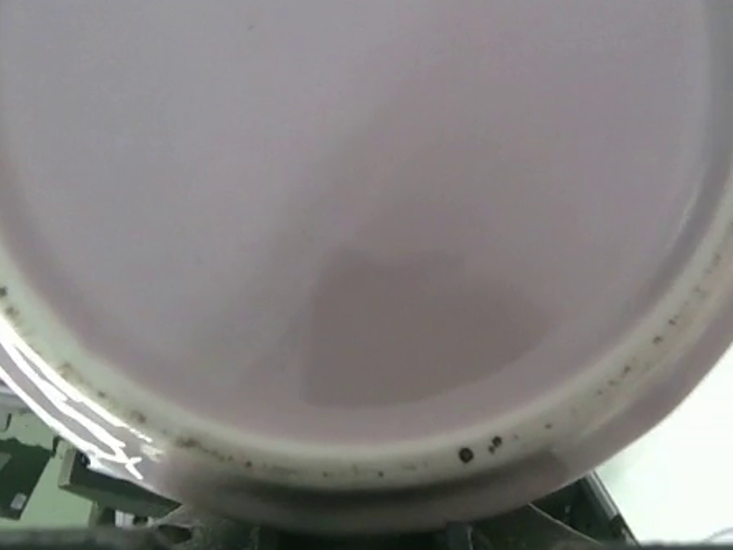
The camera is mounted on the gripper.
range to the point at x=216, y=165 = 0.068 m.
measured depth of the point at x=158, y=257 = 0.069 m.
distance from camera to the point at x=364, y=132 = 0.067 m.
